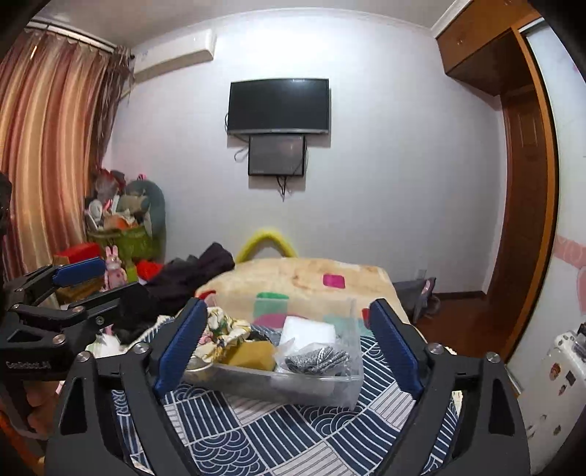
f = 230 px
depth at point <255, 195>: 1613 millimetres
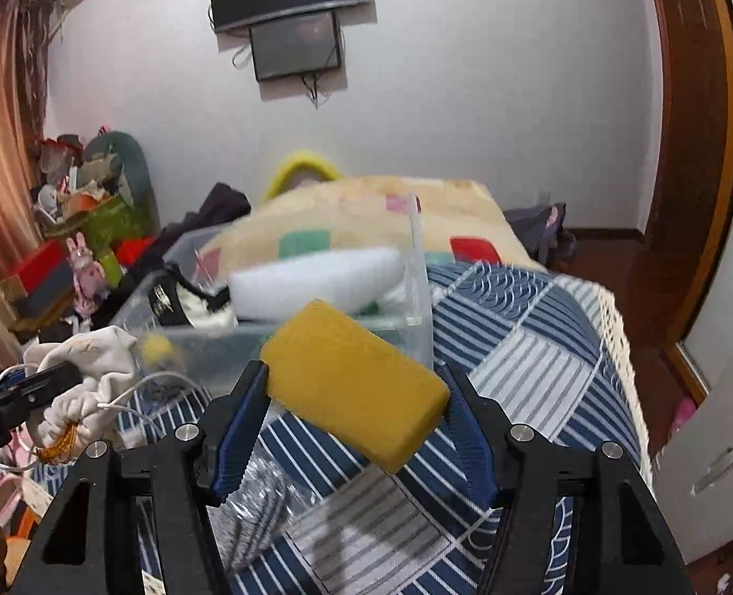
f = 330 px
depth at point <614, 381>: 187 millimetres
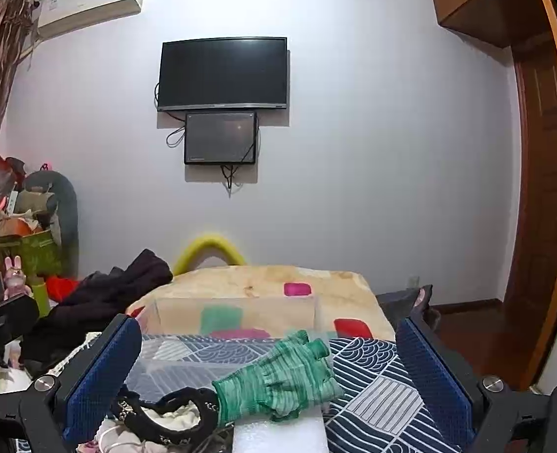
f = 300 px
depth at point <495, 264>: 1849 millimetres
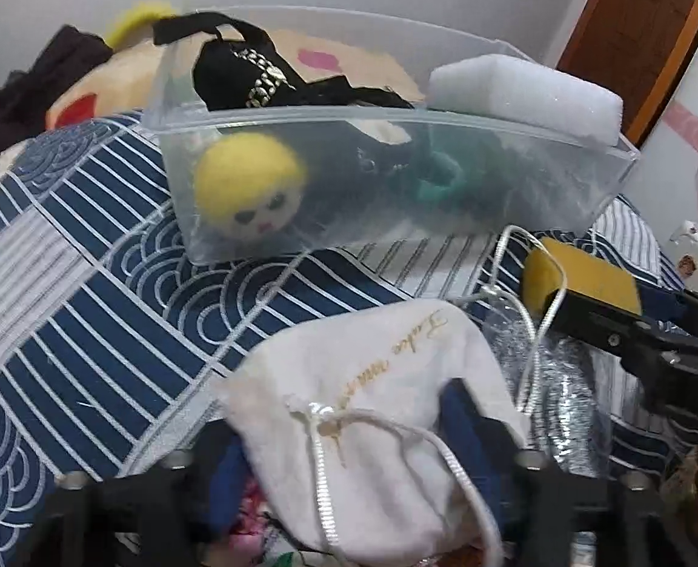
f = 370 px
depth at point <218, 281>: 149 millimetres
